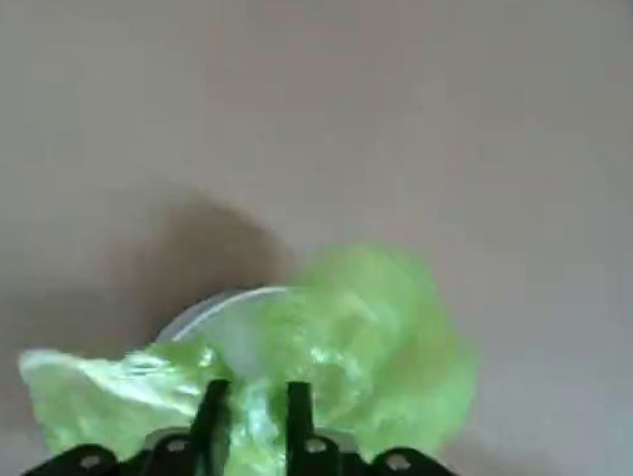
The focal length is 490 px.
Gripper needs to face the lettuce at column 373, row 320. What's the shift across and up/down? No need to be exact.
Right: 4 cm, up: 3 cm

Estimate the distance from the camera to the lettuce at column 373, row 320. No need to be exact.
16 cm

